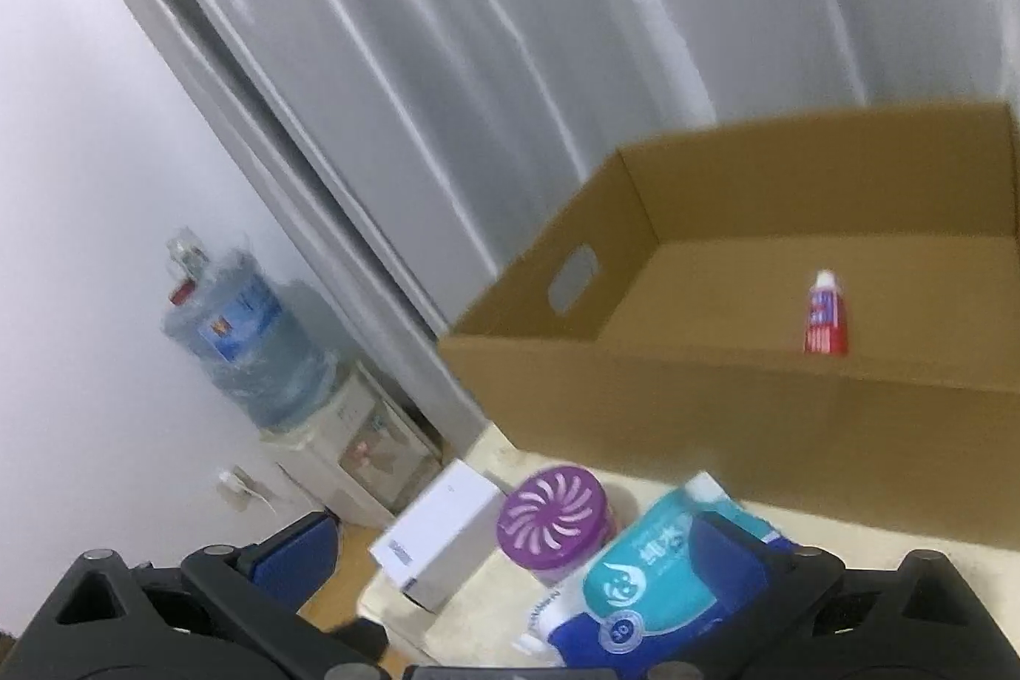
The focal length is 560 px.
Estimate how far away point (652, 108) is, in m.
0.515
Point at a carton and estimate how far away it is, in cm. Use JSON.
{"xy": [438, 539], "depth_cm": 35.7}
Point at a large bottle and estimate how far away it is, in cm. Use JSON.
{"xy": [261, 354], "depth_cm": 104.1}
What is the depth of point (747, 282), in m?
0.430
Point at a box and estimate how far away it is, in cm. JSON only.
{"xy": [742, 399], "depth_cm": 22.8}
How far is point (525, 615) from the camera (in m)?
0.324
